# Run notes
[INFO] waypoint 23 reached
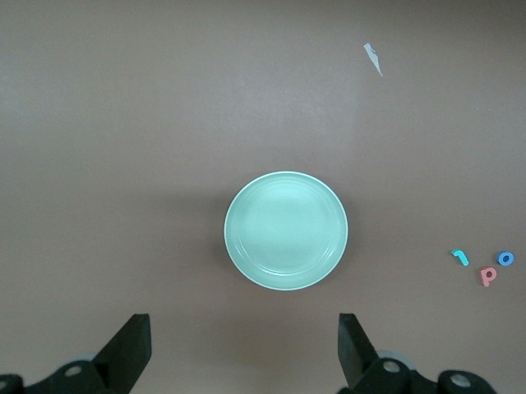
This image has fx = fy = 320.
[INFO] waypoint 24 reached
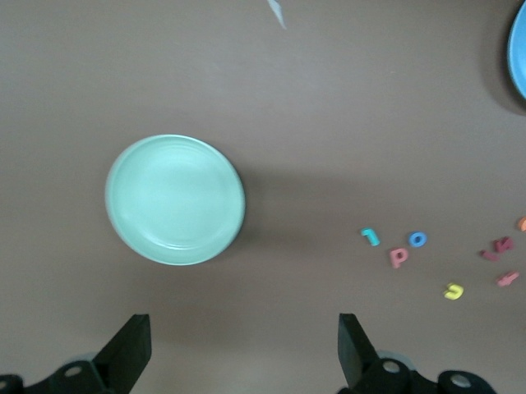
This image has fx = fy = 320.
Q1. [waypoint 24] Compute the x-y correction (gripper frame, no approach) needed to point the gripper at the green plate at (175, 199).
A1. 12.7 cm left; 3.5 cm up.

